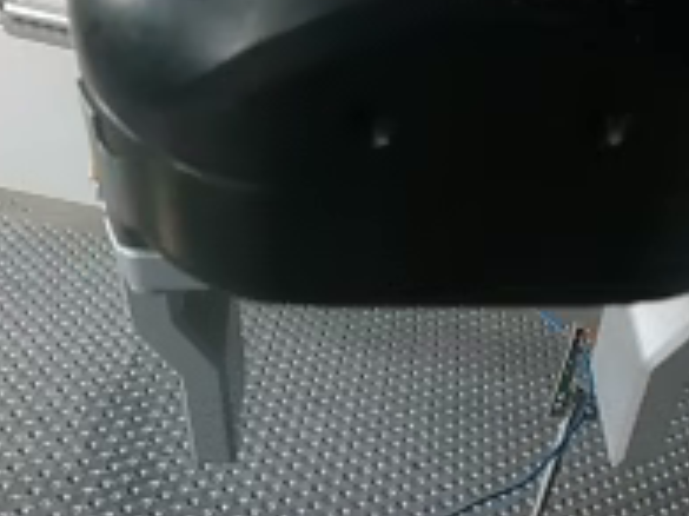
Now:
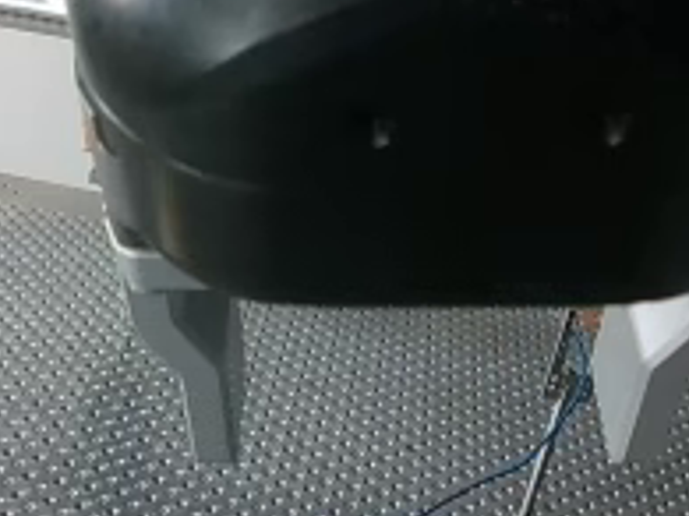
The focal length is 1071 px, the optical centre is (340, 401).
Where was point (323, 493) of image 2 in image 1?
[328, 510]
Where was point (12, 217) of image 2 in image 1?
[20, 233]
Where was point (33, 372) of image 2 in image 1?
[38, 387]
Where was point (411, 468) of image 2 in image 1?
[417, 485]
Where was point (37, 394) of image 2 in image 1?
[42, 409]
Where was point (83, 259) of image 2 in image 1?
[89, 275]
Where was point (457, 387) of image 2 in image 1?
[463, 404]
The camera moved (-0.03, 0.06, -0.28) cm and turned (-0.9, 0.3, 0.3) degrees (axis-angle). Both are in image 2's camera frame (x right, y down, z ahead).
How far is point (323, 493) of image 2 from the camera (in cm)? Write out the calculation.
Same point in image 1: (328, 510)
Lens distortion: small
Corrected for the turn = (328, 510) rotated by (0.9, -0.3, -0.3) degrees = (323, 493)
Disparity in x = 323 − 323 = 0 px, too small to triangulate
Depth by eye ≈ 73.1 cm
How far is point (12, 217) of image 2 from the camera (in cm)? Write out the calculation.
Same point in image 1: (20, 233)
Lens distortion: small
Corrected for the turn = (20, 233) rotated by (0.9, -0.3, -0.3) degrees = (12, 217)
Disparity in x = 12 − 12 = 0 px, too small to triangulate
Depth by eye ≈ 99.0 cm
